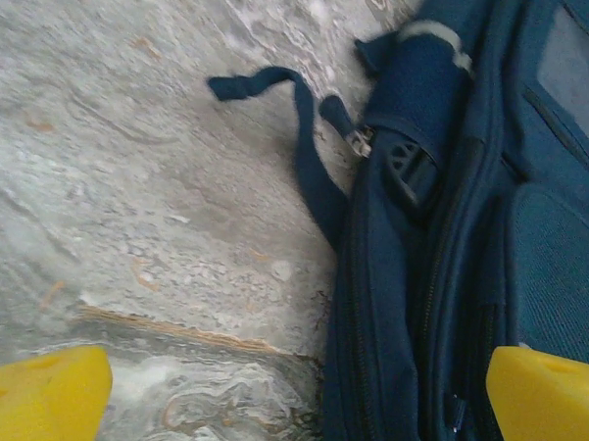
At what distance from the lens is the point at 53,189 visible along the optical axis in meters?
0.149

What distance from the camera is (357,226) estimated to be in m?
0.182

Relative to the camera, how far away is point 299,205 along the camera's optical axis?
0.202 m

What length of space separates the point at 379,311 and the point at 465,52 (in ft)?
0.586

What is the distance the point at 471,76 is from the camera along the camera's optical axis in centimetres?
24.1

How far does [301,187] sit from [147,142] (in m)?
0.079

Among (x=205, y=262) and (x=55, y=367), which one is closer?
(x=55, y=367)

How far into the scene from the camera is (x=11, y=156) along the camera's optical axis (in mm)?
145

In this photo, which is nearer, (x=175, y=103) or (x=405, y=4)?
(x=175, y=103)

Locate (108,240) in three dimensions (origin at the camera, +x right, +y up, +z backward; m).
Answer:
(-0.076, -0.008, -0.155)

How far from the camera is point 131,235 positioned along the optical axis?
0.159 meters

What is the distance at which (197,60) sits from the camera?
0.195m

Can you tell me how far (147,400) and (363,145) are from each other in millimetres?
153

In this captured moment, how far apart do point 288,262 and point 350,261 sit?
31 millimetres

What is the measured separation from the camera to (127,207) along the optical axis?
0.161 metres

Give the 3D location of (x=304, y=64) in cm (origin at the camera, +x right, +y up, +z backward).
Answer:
(0.6, 9.3, -22.9)

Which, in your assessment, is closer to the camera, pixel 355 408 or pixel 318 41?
pixel 355 408
